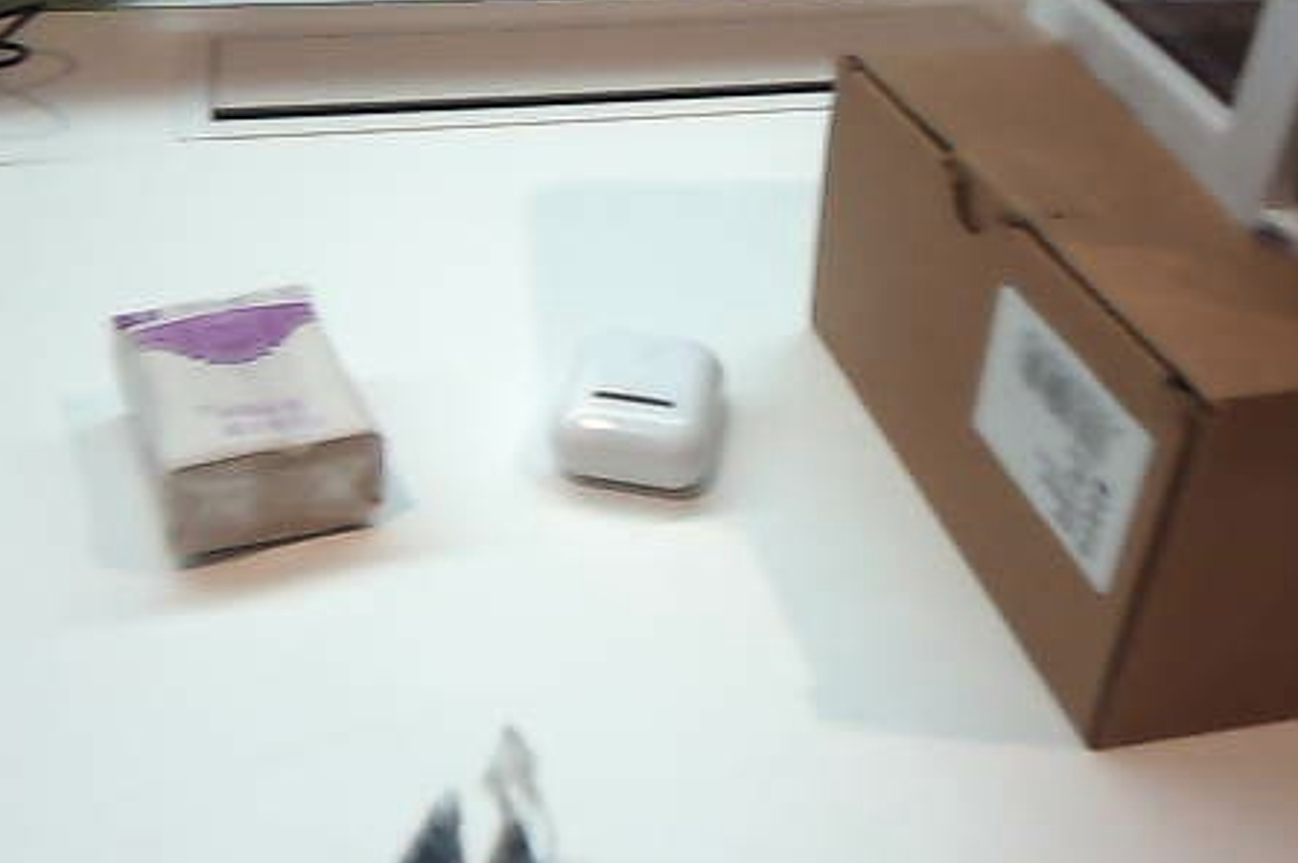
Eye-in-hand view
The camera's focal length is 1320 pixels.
<question>Need depth of the white-and-purple block @ (x=240, y=418) from the camera.</question>
<answer>0.319 m</answer>
<question>I'd like to know the width of the white-and-purple block @ (x=240, y=418).</question>
<answer>0.052 m</answer>
<question>How far is the white-and-purple block @ (x=240, y=418) to the small white gadget @ (x=640, y=412)?</question>
<answer>0.098 m</answer>
